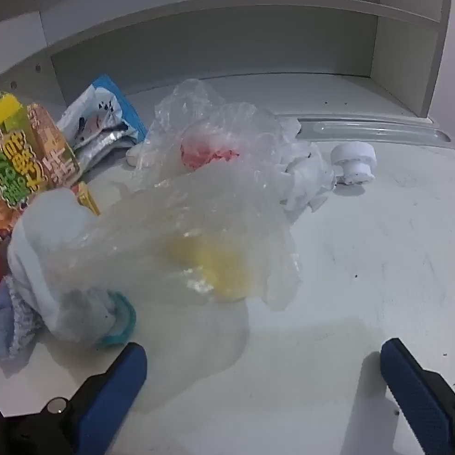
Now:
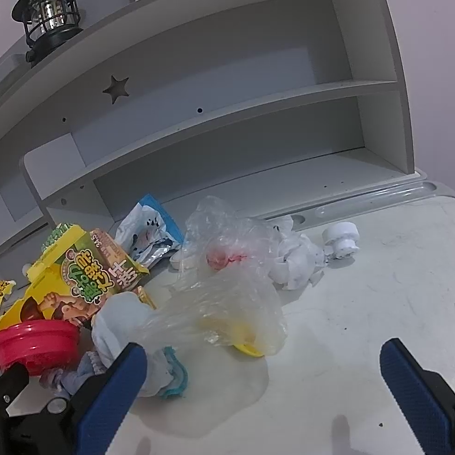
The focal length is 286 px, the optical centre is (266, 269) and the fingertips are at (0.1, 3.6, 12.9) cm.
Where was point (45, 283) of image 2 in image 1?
out of view
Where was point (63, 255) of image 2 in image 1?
out of view
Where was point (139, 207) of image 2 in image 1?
[92, 88]
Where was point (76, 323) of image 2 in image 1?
out of view
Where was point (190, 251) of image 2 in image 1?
[154, 144]
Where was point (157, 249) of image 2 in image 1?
[106, 136]
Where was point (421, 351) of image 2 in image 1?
[440, 324]
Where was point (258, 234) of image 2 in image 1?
[260, 127]
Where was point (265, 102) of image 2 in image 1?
out of view
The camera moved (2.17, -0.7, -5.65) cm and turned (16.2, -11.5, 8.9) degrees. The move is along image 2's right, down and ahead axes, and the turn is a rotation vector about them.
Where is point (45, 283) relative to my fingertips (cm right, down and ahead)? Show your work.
Same point in image 1: out of view, so can't triangulate
Depth by eye ≈ 16.5 cm
Right of the camera ≈ -16.5 cm
Down from the camera ≈ 1.0 cm
Offset = (right, down, depth) - fingertips = (-16.5, 1.0, 16.5) - (0.1, 3.6, 12.9) = (-16.6, -2.6, 3.6) cm
Between the fingers? no
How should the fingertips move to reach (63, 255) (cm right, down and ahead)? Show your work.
Same point in image 1: out of view, so can't triangulate
Depth by eye ≈ 17.4 cm
Right of the camera ≈ -15.2 cm
Down from the camera ≈ -1.1 cm
Offset = (right, down, depth) - fingertips = (-15.2, -1.1, 17.4) - (0.1, 3.6, 12.9) = (-15.3, -4.7, 4.5) cm
Between the fingers? no
